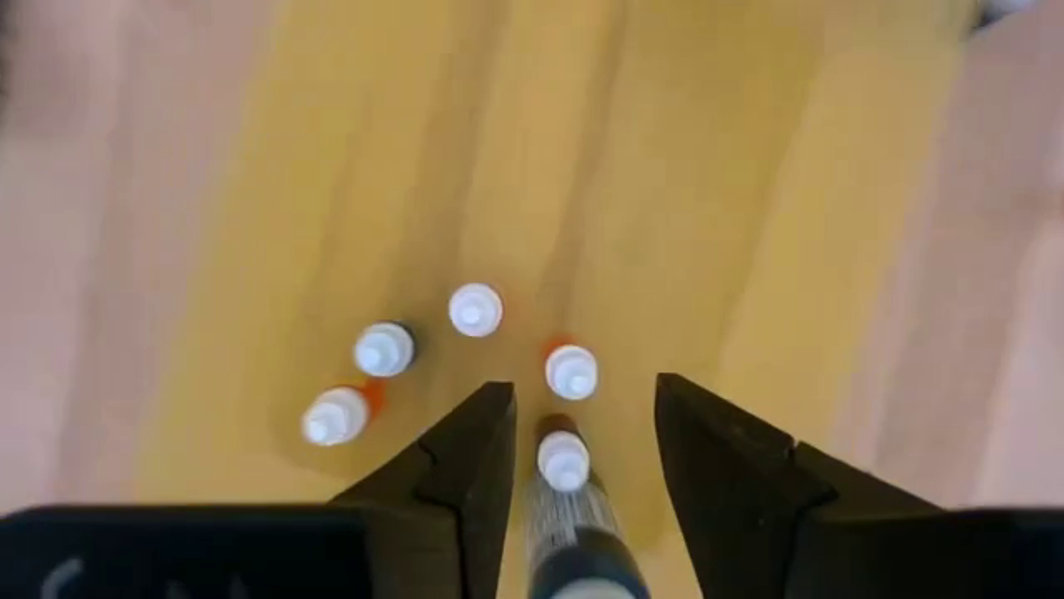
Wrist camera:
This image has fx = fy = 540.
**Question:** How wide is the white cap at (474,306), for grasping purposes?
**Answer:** 1.7 centimeters.

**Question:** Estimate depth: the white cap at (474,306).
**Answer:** 16.7 centimeters.

